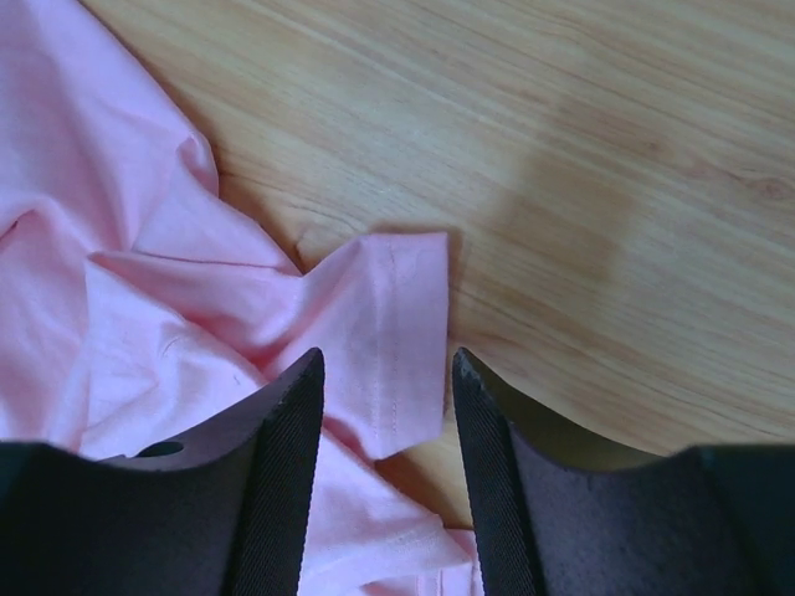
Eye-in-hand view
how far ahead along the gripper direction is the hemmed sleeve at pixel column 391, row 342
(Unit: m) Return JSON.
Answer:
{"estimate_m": 0.009}
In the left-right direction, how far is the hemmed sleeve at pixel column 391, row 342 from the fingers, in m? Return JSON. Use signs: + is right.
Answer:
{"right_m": 0.001}
